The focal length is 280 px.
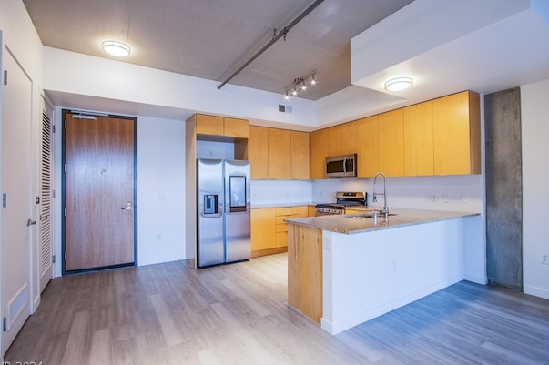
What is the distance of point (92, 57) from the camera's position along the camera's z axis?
3.50m

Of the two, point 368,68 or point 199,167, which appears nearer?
point 368,68

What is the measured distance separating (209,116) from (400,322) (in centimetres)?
371

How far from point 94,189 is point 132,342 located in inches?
108

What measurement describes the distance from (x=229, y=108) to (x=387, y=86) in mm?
2404

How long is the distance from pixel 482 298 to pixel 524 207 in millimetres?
1174

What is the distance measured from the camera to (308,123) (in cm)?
529

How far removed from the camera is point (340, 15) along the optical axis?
8.56ft

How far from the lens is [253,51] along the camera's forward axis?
134 inches

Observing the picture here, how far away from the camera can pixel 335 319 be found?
241 cm

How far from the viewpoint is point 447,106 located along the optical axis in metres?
3.50

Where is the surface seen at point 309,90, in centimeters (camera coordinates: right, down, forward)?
(60, -158, 479)

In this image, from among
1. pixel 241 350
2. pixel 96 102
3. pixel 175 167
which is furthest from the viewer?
pixel 175 167

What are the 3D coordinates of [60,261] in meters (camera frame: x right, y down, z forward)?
(-3.04, 1.12, 4.03)

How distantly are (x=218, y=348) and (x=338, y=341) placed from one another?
96 centimetres

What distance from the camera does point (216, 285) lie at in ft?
11.9

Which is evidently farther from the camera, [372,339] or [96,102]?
[96,102]

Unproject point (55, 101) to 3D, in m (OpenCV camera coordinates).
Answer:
(-2.90, -1.08, 3.76)

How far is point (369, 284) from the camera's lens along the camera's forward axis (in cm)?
265

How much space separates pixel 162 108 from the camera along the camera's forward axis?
13.4ft

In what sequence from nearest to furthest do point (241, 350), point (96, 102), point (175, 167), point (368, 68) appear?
point (241, 350), point (368, 68), point (96, 102), point (175, 167)

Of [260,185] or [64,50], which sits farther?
[260,185]

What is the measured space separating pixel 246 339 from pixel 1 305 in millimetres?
1805
